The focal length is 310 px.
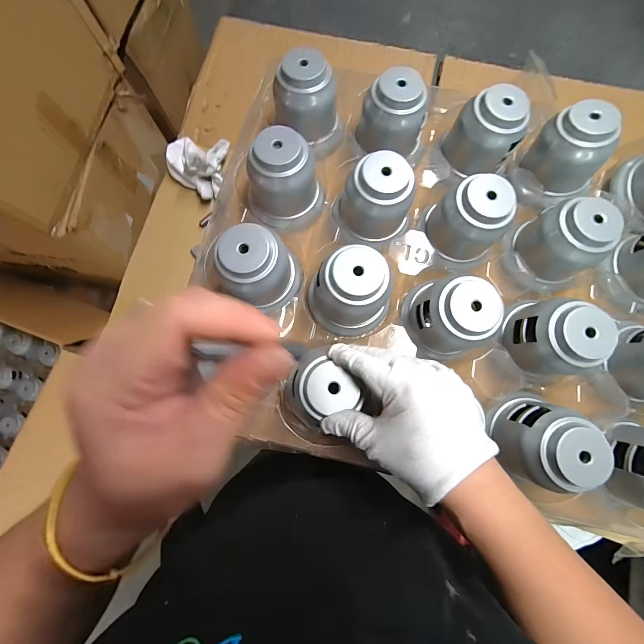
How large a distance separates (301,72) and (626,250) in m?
0.413

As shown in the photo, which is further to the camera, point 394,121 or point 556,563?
point 394,121

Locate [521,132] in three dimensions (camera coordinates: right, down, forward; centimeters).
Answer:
(21.3, -20.2, 33.5)

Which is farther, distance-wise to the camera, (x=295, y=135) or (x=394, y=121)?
(x=394, y=121)

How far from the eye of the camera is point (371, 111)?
352 millimetres

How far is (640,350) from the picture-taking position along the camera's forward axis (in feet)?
1.029

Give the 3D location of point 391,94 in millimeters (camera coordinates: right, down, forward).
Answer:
(74, -243, 336)

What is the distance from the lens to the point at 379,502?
0.263 metres

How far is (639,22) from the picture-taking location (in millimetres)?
568

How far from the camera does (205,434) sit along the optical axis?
4.31 inches

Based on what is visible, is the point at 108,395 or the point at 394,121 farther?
the point at 394,121

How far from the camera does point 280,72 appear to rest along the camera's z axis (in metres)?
0.344

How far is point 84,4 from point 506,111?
0.931 metres

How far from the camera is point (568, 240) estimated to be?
0.309 m

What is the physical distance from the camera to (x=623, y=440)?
0.305 meters

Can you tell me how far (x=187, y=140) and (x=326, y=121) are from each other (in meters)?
0.237

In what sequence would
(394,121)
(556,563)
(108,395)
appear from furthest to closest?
(394,121), (556,563), (108,395)

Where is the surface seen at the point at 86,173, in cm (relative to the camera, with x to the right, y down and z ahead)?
(-57.5, -36.3, 76.6)

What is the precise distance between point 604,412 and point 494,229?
0.721ft

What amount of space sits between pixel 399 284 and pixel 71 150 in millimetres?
830

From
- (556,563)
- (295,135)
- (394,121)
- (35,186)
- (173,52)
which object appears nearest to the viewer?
(556,563)

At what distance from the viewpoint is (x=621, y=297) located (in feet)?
1.152

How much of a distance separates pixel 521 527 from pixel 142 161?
3.910 ft
